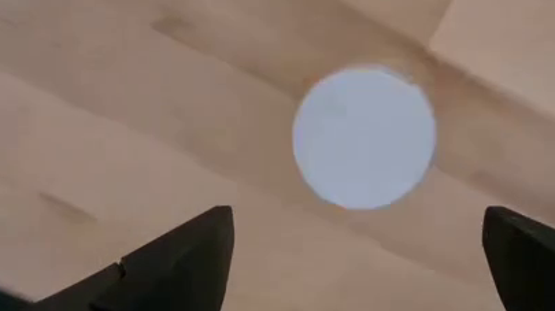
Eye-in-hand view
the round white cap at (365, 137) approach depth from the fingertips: 33 mm.
